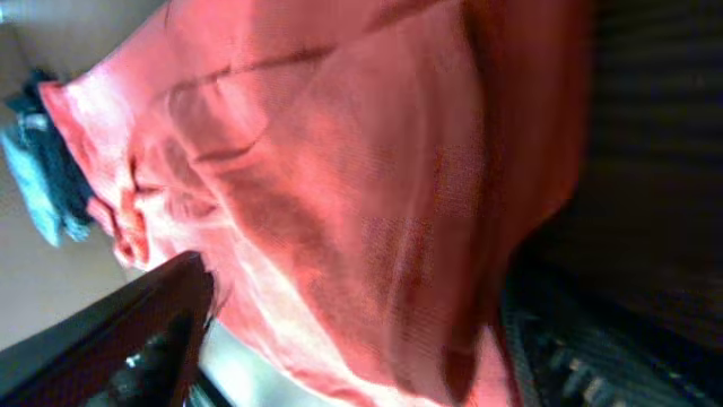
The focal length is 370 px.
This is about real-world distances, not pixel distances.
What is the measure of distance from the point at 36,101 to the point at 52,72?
0.068 meters

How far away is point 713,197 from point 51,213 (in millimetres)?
872

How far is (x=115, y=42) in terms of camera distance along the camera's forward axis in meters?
0.279

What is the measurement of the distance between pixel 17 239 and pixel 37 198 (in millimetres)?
222

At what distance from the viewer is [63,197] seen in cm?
63.9

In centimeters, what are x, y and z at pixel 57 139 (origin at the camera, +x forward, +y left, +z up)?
(61.7, 51.2, 10.6)

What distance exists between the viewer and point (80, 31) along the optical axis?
354 mm

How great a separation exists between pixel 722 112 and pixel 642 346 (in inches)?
1.55

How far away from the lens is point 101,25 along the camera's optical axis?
0.972ft

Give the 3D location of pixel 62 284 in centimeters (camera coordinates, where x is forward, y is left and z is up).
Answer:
(85.4, 69.6, -19.3)

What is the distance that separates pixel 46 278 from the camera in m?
0.838

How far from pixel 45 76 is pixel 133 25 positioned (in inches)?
24.38

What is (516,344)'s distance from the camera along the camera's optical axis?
0.087m

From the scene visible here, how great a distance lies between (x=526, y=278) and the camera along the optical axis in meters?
0.085

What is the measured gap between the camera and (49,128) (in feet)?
2.015

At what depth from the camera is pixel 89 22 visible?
0.318m

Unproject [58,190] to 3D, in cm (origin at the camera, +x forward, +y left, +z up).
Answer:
(63.2, 52.3, 2.0)
